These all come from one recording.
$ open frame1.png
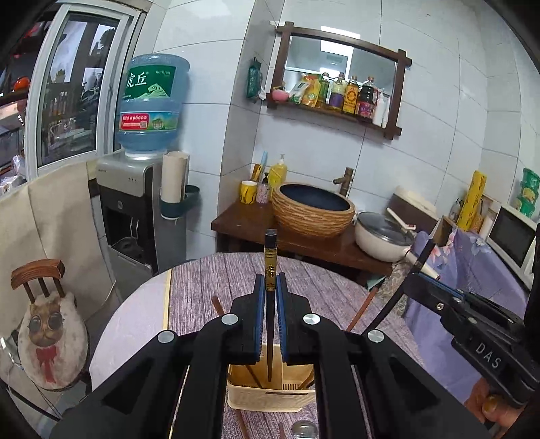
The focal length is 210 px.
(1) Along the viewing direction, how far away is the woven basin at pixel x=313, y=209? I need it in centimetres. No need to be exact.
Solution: About 76 cm.
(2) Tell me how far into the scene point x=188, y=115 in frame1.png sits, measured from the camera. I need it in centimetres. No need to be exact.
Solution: About 73 cm.
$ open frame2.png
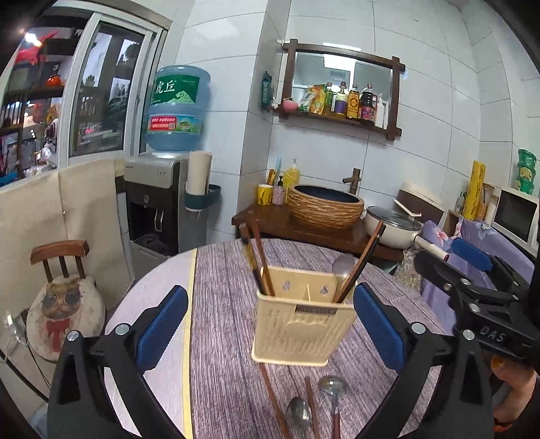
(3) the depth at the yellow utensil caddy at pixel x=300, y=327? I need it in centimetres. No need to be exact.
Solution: About 25 cm.
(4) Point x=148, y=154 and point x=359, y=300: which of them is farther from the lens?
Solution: Point x=148, y=154.
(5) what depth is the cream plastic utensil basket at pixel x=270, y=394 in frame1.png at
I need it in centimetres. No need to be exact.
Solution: About 19 cm.
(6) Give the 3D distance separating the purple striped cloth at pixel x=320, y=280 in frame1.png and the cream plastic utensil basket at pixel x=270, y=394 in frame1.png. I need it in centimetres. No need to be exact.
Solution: About 46 cm.
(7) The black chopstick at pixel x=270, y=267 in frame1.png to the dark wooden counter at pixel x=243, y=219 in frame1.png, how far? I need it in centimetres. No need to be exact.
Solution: About 82 cm.
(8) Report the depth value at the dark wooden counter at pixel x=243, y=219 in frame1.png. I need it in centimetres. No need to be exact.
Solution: About 92 cm.
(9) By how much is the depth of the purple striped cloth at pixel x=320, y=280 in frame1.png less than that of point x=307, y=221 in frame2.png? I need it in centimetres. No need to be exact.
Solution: 28 cm.
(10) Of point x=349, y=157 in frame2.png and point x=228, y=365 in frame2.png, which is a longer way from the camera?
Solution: Point x=349, y=157 in frame2.png.
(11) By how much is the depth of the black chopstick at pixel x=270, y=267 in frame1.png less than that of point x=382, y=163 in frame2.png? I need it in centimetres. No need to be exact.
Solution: 97 cm.
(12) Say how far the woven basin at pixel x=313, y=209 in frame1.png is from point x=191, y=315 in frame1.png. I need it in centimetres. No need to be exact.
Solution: About 55 cm.
